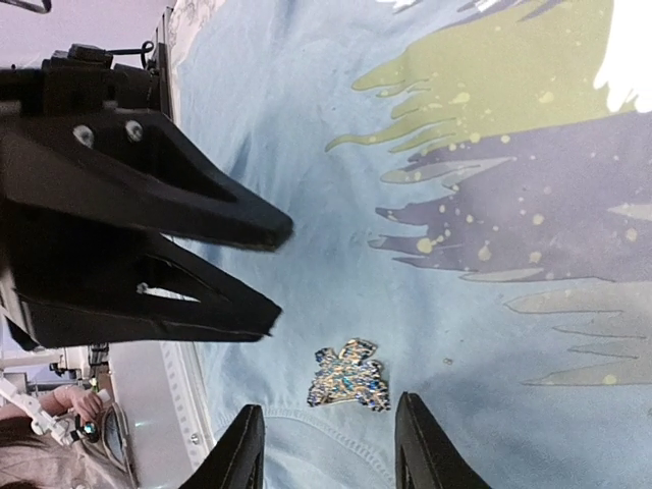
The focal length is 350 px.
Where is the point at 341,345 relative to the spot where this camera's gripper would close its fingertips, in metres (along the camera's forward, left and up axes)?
(0.039, -0.008, 0.011)

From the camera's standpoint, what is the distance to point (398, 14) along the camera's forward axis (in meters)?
0.12

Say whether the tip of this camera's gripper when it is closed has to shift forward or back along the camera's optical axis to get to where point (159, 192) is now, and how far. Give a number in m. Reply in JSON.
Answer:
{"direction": "back", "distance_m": 0.020}

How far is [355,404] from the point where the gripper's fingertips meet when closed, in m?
0.03

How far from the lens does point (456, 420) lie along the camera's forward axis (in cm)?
9.3

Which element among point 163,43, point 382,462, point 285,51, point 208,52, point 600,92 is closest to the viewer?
point 600,92

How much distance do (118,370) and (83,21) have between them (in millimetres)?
605

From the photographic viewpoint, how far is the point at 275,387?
0.16 metres

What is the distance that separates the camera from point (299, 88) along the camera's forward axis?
16.4cm

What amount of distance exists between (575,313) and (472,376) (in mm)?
36

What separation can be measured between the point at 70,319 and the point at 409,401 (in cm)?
9.6

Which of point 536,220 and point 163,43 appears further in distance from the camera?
point 163,43

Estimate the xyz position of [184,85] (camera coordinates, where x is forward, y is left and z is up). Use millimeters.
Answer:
(298, 127, 150)

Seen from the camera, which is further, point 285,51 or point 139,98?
point 139,98

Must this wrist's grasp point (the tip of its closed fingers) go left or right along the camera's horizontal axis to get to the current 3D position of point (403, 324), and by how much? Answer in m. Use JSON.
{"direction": "right", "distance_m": 0.028}

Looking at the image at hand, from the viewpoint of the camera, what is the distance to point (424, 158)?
11.0 centimetres

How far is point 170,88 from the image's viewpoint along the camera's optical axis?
1.158 ft

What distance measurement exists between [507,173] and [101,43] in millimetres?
676

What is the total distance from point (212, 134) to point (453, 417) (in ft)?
0.75

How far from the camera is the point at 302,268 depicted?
0.502ft

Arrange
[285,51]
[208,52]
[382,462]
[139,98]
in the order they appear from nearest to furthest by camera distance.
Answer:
[382,462]
[285,51]
[208,52]
[139,98]

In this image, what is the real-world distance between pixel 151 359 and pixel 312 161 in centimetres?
31.5

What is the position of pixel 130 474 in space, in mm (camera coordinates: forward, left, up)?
(493, 349, -435)

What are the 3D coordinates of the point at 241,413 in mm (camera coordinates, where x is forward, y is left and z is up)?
(85, 20, -46)

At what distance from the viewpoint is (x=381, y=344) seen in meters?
0.12

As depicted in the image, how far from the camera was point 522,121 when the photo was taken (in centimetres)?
8.6

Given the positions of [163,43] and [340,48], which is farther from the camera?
[163,43]
